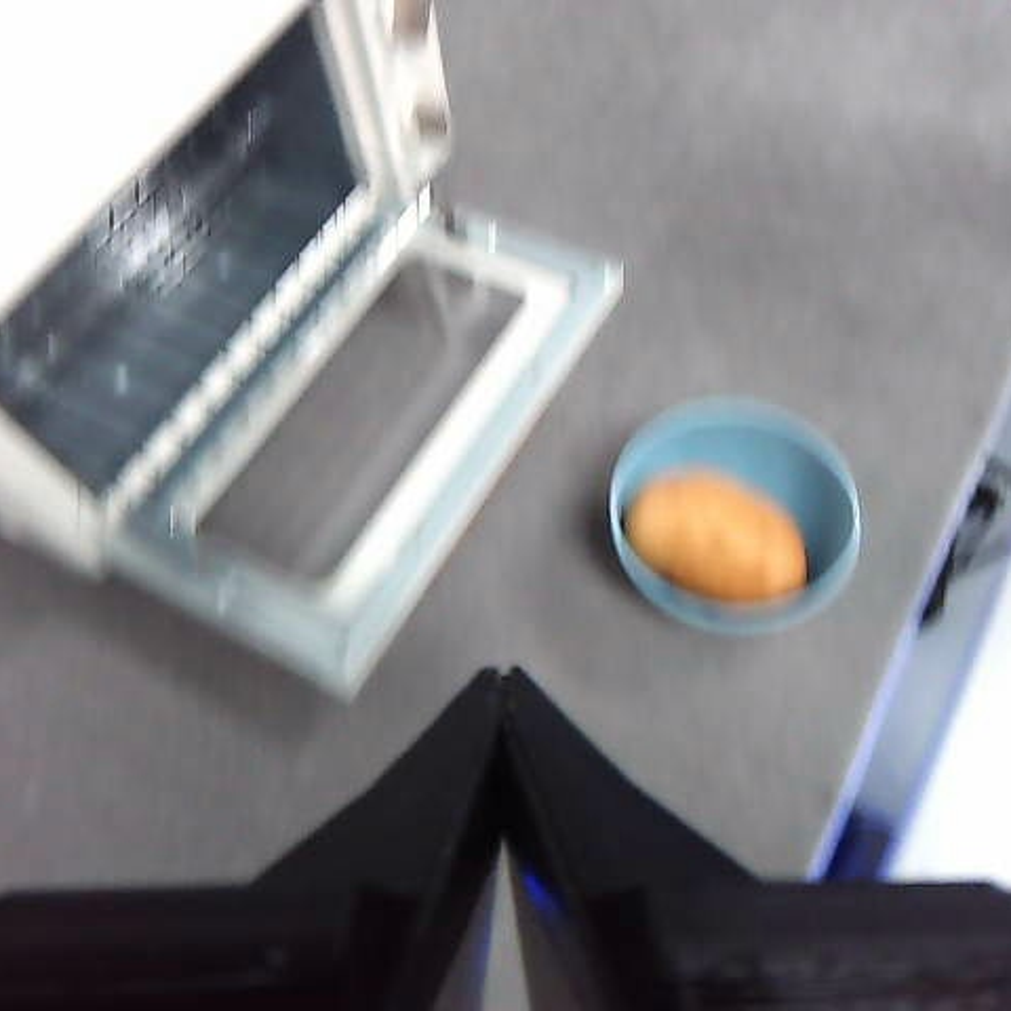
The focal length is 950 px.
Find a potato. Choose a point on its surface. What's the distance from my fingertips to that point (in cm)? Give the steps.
Where the fingertips would meet: at (507, 737), depth ≈ 12.3 cm
Potato: at (710, 536), depth ≈ 46.2 cm
Forward = object depth − fingertip depth = 46.2 − 12.3 = 33.9 cm
Right of the fingertips ≈ 10.1 cm
Down from the fingertips ≈ -1.6 cm
Distance = √(forward² + right² + down²) = √(33.9² + 10.1² + (-1.6)²) = 35.4 cm
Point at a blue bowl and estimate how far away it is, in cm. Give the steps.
Location: (748, 441)
Opposite edges: (609, 517), (858, 517)
Apparent size = 858 − 609 = 249 px
Real size ≈ 12.0 cm
Depth = focal length × real size ÷ apparent size = 950 × 12.0 ÷ 249 = 45.8 cm
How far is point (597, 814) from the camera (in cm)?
8.9
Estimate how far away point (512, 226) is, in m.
0.63
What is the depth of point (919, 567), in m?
0.51
